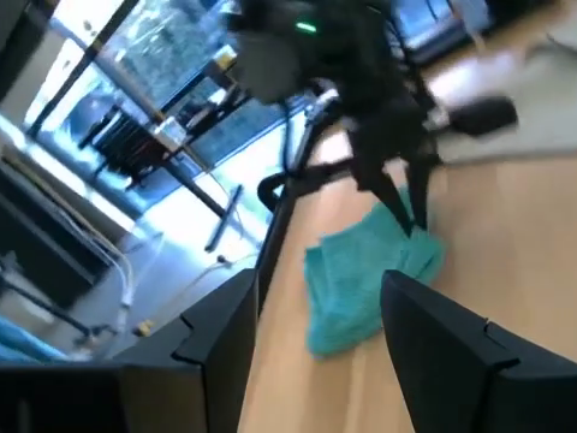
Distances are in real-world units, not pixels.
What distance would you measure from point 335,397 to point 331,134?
0.487 meters

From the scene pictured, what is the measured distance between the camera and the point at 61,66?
372.3 centimetres

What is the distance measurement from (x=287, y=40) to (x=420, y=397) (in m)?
0.235

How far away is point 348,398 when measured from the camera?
31.8cm

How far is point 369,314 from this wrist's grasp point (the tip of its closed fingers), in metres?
0.259

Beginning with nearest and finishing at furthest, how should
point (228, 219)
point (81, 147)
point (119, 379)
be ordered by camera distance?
point (119, 379) < point (81, 147) < point (228, 219)

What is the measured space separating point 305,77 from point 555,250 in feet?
0.728

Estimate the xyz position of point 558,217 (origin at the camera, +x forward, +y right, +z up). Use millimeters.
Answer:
(300, 210, 0)

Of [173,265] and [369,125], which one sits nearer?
[369,125]

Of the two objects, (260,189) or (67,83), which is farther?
(67,83)

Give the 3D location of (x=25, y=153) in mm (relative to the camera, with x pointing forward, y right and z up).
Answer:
(3991, -2715, 652)

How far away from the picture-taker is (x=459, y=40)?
58.6 centimetres

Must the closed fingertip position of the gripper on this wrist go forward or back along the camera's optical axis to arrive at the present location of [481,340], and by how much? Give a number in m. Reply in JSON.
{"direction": "back", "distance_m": 0.044}

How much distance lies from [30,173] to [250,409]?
4.470 meters

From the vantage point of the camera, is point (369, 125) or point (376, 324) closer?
point (369, 125)

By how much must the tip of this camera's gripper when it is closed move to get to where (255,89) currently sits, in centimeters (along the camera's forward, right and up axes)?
(17.8, -3.5, 11.4)

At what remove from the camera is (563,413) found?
1.79 inches

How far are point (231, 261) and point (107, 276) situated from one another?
224.5 centimetres

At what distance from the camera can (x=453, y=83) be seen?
1.764 ft

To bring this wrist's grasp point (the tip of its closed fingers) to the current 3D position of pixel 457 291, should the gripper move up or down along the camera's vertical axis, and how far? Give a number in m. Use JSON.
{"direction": "down", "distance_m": 0.041}

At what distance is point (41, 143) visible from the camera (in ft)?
13.806

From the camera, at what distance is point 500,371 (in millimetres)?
57

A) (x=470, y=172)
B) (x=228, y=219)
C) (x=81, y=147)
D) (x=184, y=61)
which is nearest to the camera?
(x=470, y=172)

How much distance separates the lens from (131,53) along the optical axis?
3.619 m

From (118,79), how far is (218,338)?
14.040 feet

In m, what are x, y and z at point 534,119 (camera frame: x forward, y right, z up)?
(0.385, 0.244, 0.096)

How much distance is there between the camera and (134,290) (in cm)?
352.2
